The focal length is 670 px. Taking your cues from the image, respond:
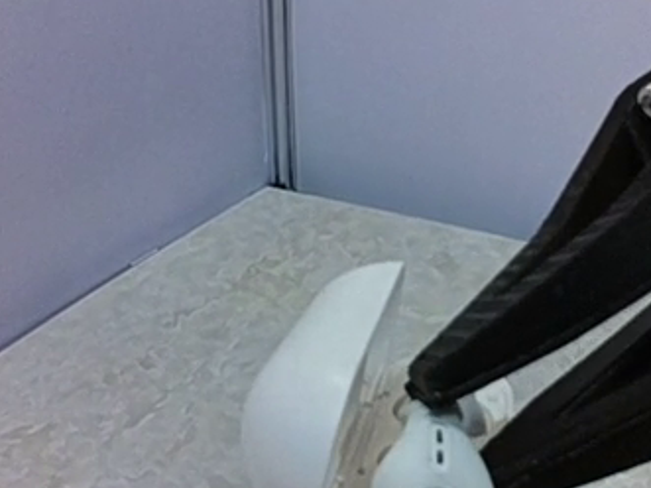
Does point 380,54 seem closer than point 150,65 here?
No

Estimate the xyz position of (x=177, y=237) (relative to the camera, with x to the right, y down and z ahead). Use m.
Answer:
(-0.185, -0.009, 0.827)

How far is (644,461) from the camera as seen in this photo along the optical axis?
7.3 centimetres

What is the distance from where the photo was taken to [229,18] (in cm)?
81.8

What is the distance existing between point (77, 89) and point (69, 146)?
5.8 cm

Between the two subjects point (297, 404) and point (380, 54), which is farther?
point (380, 54)

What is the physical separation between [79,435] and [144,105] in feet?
1.27

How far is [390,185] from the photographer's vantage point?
0.91m

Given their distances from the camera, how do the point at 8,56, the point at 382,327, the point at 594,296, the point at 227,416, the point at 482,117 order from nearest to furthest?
the point at 594,296
the point at 382,327
the point at 227,416
the point at 8,56
the point at 482,117

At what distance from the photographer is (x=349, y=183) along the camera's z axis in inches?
37.27

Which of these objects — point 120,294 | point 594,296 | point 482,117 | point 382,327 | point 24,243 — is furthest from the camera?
point 482,117

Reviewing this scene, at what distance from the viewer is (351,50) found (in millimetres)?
860

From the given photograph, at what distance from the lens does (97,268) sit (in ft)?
2.36

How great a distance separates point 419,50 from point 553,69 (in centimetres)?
17.3

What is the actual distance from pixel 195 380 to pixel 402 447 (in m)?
0.50

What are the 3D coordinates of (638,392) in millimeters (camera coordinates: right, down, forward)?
(38, 19, 75)

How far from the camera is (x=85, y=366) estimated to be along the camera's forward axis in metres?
0.57

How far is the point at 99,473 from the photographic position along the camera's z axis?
0.46 metres

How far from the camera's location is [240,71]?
0.87 m

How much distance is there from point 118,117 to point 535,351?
2.269ft

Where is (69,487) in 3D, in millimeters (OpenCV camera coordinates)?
(-188, 173, 441)

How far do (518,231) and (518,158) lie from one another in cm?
9.7

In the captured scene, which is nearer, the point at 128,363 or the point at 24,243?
the point at 128,363
